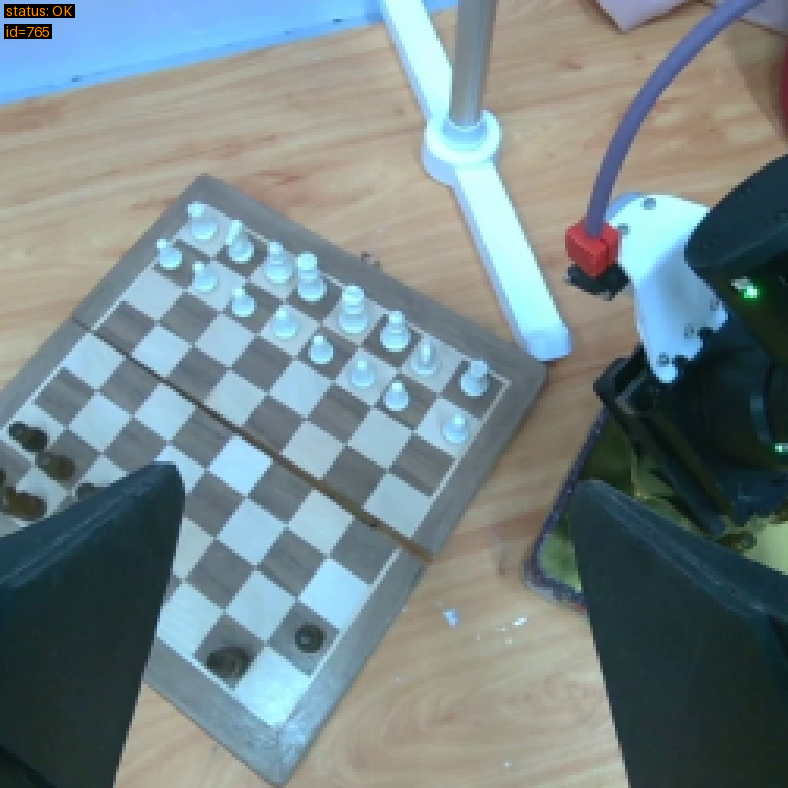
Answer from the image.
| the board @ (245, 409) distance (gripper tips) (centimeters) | 31.1 |
